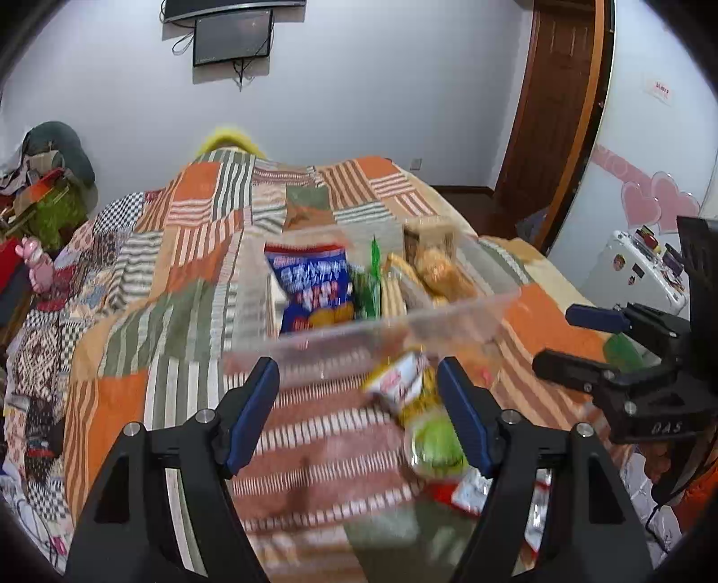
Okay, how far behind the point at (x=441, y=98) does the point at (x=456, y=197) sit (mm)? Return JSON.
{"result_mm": 573}
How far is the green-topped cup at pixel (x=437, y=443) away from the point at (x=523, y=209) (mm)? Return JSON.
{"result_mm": 2294}
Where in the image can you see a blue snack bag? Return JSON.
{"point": [315, 287]}
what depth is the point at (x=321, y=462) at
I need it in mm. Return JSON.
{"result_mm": 182}
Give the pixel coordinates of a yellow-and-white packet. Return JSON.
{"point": [399, 381]}
